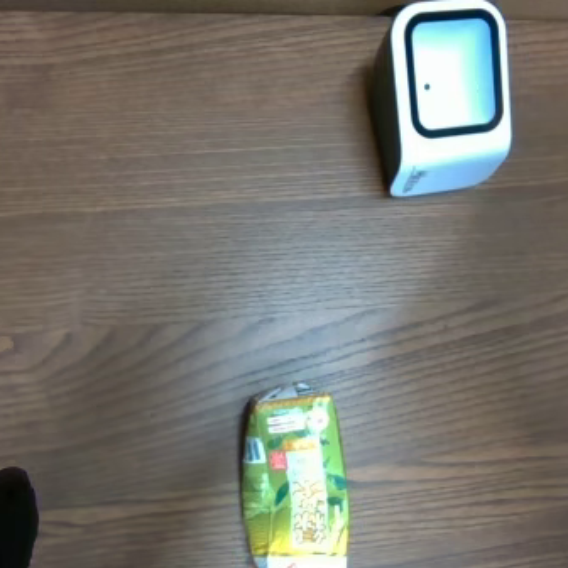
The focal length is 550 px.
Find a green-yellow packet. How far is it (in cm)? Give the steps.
Position in the image: (296, 501)
Edges: (242, 497), (346, 487)
Span in the image = sqrt((346 - 242)^2 + (497 - 487)^2) = 104 px
True span: about 7.4 cm
Distance from the camera = focal length * true span / span in the image = 550 * 7.4 / 104 = 39.1 cm
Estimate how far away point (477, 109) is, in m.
0.40
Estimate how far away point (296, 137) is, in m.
0.45
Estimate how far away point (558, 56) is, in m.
0.50
